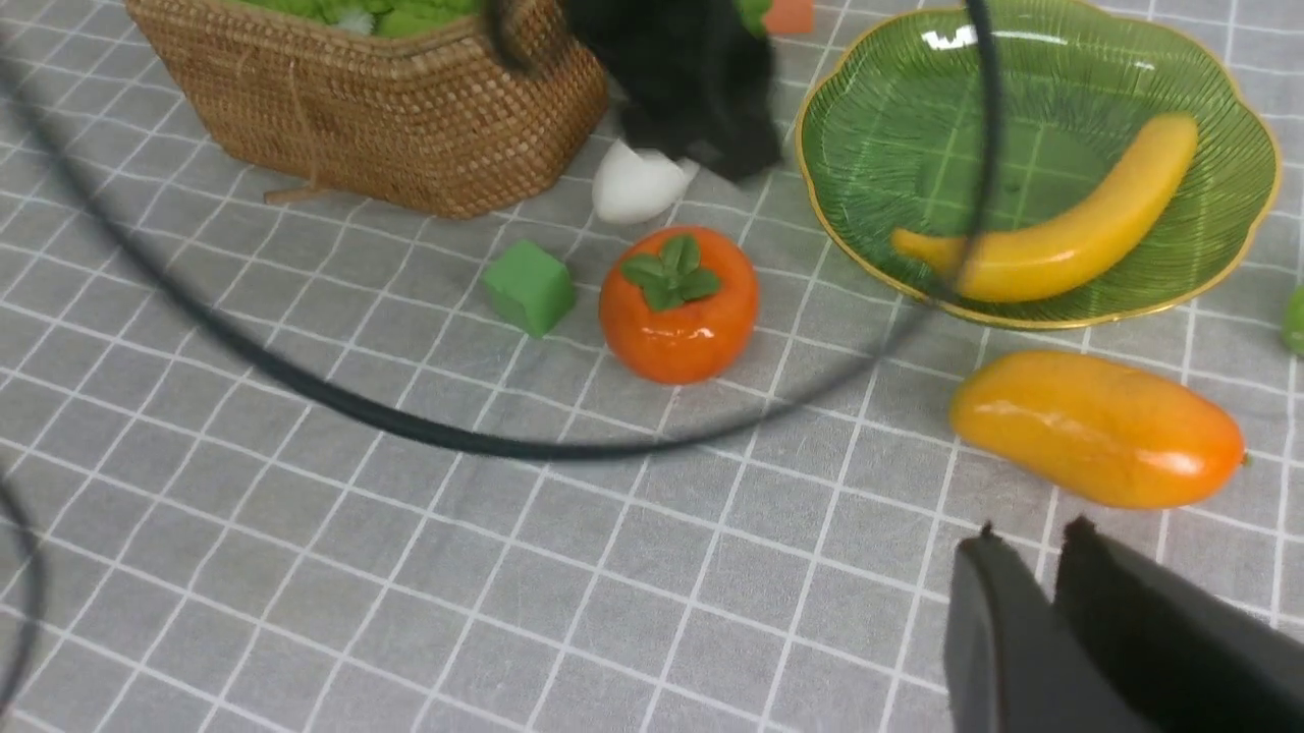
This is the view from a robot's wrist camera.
how wide would u say the mango located at [1099, 428] is
6.1 centimetres.

From where this photo was taken, how far away is the mango located at [1099, 428]?
40.2 centimetres.

